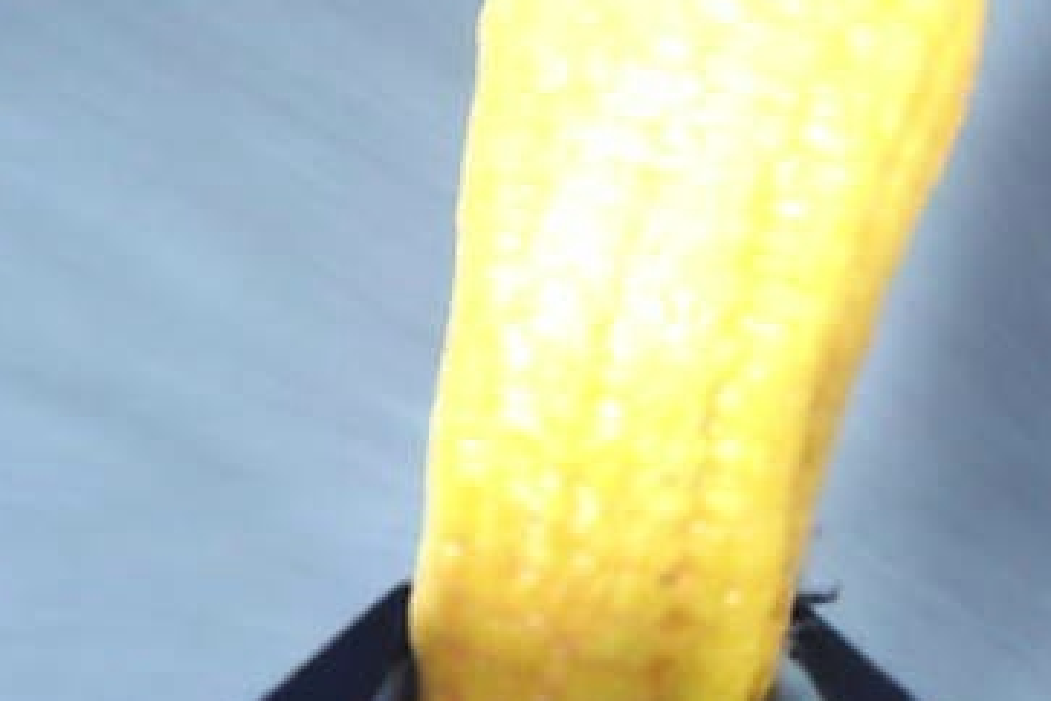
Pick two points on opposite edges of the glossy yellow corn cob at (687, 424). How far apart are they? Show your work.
Actual size: about 3.3 cm
Edges: (437, 389), (830, 445)
Size in pixels = sqrt((830 - 437)^2 + (445 - 389)^2) = 397 px
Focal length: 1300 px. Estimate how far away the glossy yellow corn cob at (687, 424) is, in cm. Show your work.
Distance from the camera = focal length * actual size / size in pixels = 1300 * 3.3 / 397 = 10.8 cm
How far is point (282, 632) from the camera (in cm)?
27.7
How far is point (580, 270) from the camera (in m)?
0.102
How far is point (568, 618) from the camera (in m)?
0.105
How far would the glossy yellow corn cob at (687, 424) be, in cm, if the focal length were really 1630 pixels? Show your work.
Distance from the camera = focal length * actual size / size in pixels = 1630 * 3.3 / 397 = 13.5 cm
